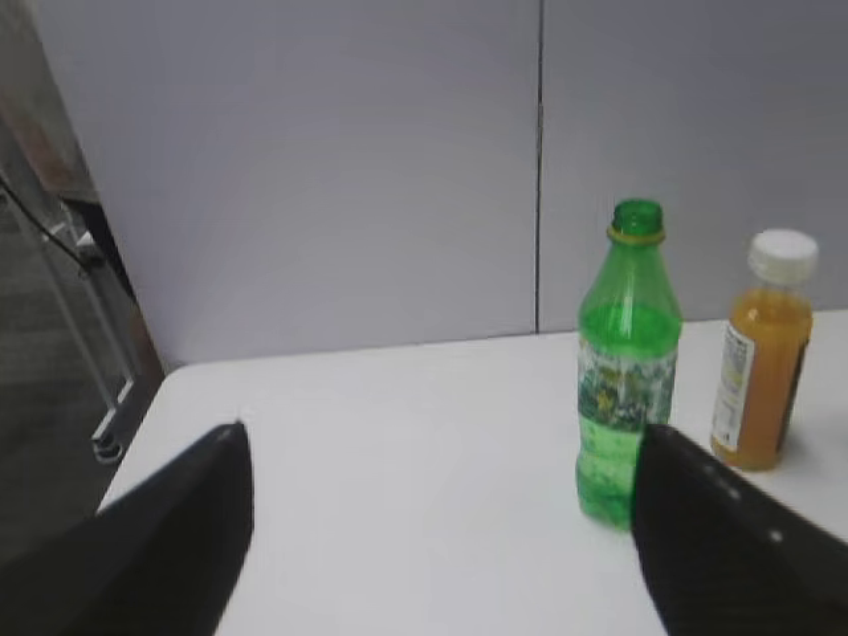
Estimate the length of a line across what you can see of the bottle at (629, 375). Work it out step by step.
Physical span ≈ 21.4 cm
Edges: (627, 528), (632, 200)
Span in the image = √((632 − 627)² + (528 − 200)²) = 328 px
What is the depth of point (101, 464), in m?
1.426
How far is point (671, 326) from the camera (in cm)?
37.6
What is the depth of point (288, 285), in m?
0.608
